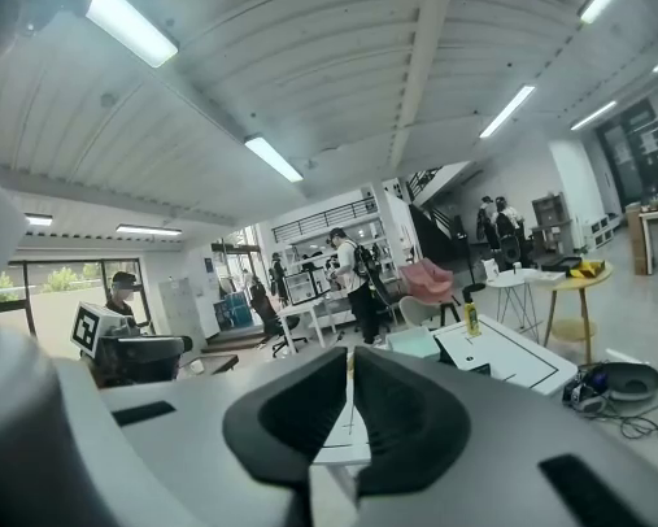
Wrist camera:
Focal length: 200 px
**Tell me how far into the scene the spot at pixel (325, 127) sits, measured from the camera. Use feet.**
~7.1 feet

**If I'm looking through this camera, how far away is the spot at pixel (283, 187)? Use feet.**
~11.4 feet

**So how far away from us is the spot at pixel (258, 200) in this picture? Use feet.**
~12.3 feet

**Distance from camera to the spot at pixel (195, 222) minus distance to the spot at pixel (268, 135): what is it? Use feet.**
~4.6 feet

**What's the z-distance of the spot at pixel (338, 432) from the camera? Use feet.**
~1.6 feet

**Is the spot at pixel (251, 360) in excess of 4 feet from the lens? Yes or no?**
yes

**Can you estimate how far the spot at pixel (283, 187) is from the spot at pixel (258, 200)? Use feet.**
~2.1 feet

